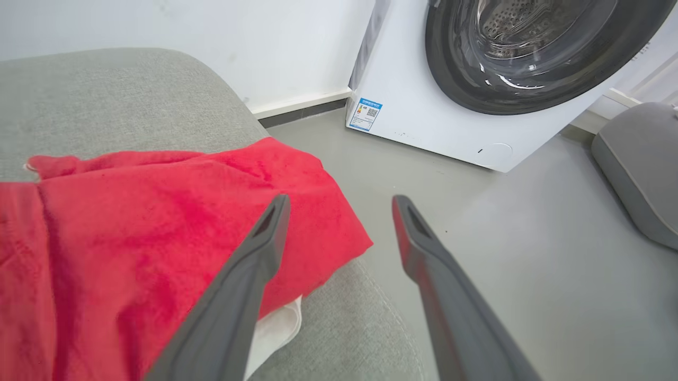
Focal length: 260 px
Length of the straight line joining the spot at (182,103) and the spot at (335,321)?
[A] 2051 millimeters
[B] 509 millimeters
[C] 253 millimeters
[D] 1021 millimeters
Answer: [C]
So how much further back is the spot at (316,88) than the spot at (335,321), then?
[A] 541 millimeters
[B] 974 millimeters
[C] 1754 millimeters
Answer: [A]
How far off is the spot at (446,310) from the spot at (316,88)?
[A] 417 millimeters
[B] 734 millimeters
Answer: [B]
how about the spot at (372,70), is it farther than 1200 millimeters from the camera
[A] Yes
[B] No
Answer: [B]
Would you say the spot at (461,278) lies more than 100 millimeters from where the camera is?
[A] Yes
[B] No
Answer: [B]
Now determine: the spot at (446,310) or the spot at (182,103), which is farther from the camera?
[A] the spot at (446,310)
[B] the spot at (182,103)
Answer: [B]
What distance is there between the spot at (478,299) and the spot at (461,278)? Give it in millimeters.
Answer: 7 millimeters
Find the distance between the spot at (478,299) and the camera.
[A] 17 millimeters
[B] 63 millimeters
[C] 8 millimeters
[D] 32 millimeters
Answer: [B]
